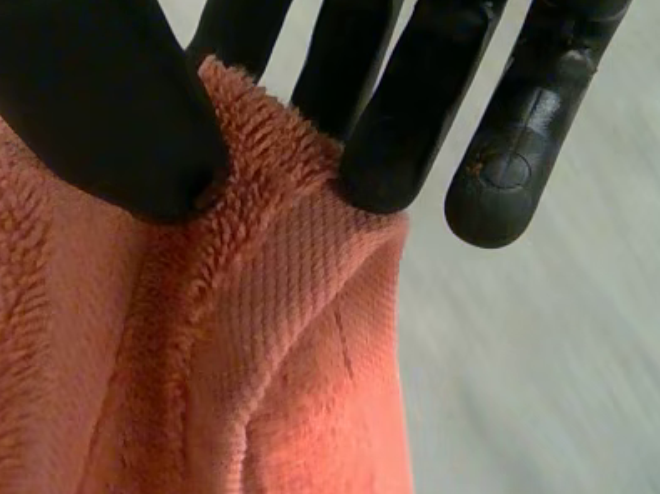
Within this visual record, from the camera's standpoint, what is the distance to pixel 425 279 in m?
0.610

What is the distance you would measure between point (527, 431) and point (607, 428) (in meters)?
0.062

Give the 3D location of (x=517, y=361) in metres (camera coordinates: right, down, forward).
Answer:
(0.158, 0.097, 0.574)

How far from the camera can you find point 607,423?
54.4cm

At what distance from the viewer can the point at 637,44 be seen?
0.569 metres

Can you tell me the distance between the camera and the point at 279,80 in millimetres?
691

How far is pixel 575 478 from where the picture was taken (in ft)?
1.794

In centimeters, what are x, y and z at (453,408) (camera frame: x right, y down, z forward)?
(10.7, 14.1, 58.8)

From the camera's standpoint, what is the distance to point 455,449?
0.583 metres

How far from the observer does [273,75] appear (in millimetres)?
695

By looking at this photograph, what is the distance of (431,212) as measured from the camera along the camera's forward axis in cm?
61.6

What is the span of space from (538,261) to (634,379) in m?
0.118

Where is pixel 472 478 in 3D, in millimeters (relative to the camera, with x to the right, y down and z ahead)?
(120, 197, 575)

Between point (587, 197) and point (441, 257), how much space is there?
0.132m

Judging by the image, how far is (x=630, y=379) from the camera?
54.2 centimetres

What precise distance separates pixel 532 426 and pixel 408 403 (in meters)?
0.106

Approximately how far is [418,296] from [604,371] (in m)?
0.164
